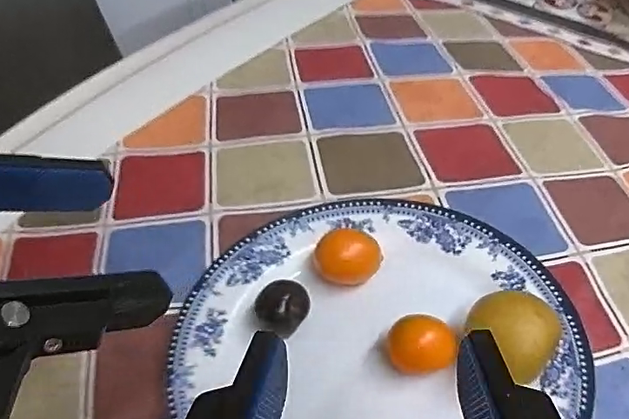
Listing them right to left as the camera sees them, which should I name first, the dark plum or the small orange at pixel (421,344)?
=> the small orange
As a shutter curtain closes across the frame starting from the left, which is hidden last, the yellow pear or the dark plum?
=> the yellow pear
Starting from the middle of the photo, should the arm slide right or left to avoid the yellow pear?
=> left
